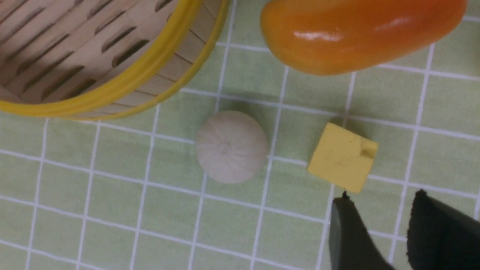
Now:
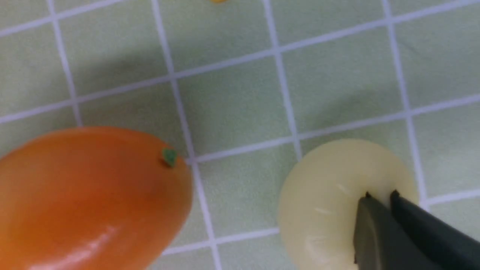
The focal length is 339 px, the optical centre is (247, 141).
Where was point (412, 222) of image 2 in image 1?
on the gripper
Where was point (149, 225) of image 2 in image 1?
[442, 18]
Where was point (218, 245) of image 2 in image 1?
[428, 76]
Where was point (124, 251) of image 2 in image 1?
[426, 25]
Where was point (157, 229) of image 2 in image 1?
[441, 25]
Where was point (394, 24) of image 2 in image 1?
out of view
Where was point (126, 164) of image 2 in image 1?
out of view
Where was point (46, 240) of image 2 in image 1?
out of view
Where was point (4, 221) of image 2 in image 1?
out of view
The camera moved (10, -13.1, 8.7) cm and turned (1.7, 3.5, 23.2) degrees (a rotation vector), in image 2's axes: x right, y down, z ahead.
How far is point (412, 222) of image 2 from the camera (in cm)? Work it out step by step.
In image 1: it moves with the camera, so can't triangulate
Depth by eye ≈ 9.9 cm
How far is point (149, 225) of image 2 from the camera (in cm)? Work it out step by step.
In image 1: (442, 18)
Lens distortion: small
Without the rotation = (442, 18) rotated by (-1.7, -3.5, -23.2) degrees = (355, -28)
Parallax in y = -28 - 225 = -253 px
Pixels from centre = -28 - 141 = -169 px
Depth = (focal length × move down - pixels from centre × move ahead) / parallax = (339 × (-13.1) - (-169) × 8.7) / (-253) = (-4440.9 - (-1470.3)) / (-253) = -2970.6 / (-253) = 11.7 cm
